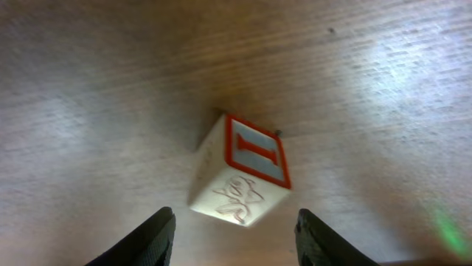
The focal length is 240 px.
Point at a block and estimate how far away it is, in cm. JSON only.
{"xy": [241, 185], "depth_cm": 8.4}
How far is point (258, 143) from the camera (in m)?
0.10
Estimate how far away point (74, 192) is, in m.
0.14
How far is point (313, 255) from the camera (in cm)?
7.6
